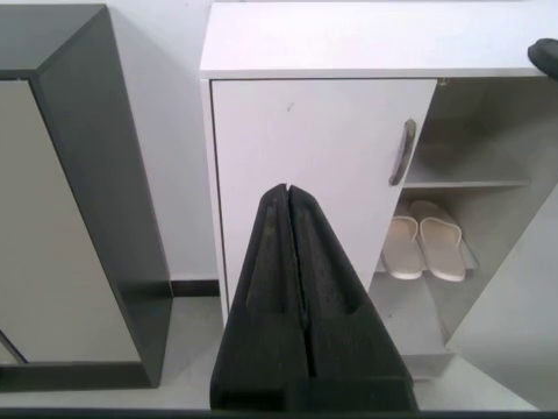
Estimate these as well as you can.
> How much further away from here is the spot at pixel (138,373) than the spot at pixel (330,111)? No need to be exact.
40 cm.
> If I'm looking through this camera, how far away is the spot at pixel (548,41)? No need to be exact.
46 cm.
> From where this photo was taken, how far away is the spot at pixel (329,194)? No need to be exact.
52 cm.
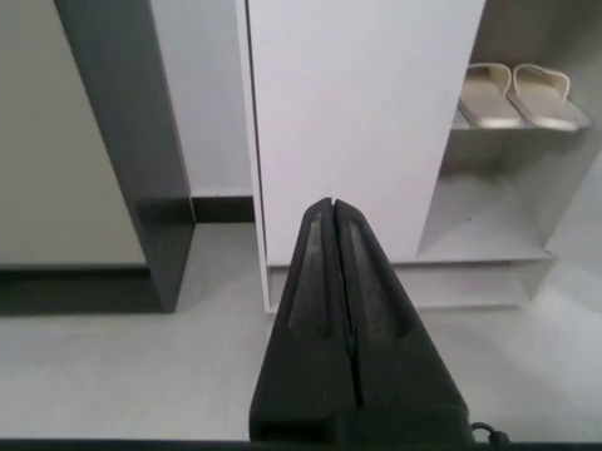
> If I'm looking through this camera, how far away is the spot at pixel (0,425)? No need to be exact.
62 cm.
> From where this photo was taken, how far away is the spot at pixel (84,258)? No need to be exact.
66 cm.
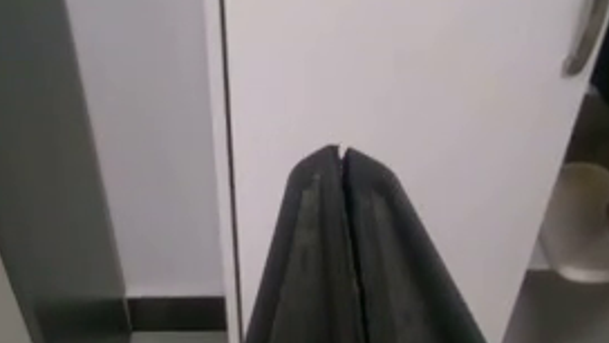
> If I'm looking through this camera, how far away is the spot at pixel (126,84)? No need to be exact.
82 cm.
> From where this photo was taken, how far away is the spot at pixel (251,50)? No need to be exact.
48 cm.
